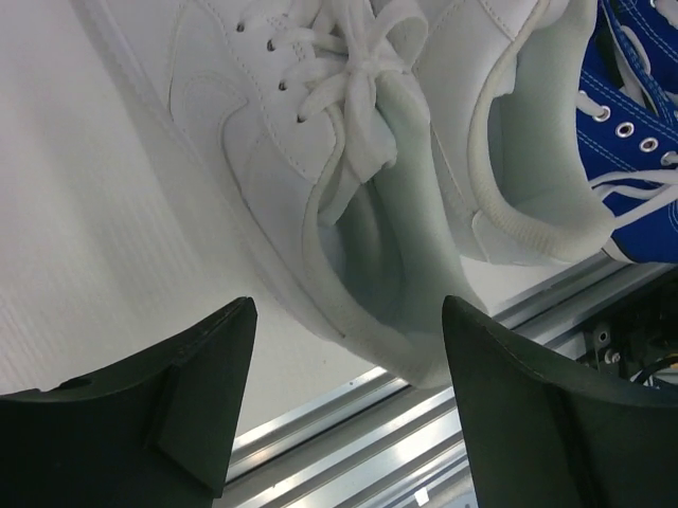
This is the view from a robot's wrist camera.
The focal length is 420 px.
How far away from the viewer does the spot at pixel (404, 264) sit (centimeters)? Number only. 18.4
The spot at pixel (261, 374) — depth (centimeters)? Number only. 24.2
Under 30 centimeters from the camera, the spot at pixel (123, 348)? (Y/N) Y.
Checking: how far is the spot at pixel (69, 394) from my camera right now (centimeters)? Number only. 6.4
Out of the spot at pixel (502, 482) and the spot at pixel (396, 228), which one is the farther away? spot at pixel (396, 228)
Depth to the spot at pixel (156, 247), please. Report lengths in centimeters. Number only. 21.0
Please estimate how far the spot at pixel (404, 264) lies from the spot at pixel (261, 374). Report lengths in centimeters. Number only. 11.6
